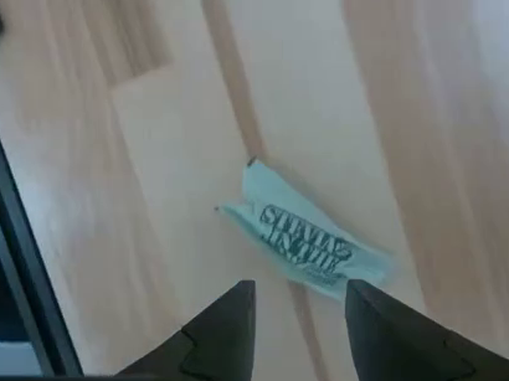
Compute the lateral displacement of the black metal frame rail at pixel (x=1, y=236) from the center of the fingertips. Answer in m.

0.122 m left

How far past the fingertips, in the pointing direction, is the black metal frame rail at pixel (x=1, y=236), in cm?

6.3 cm

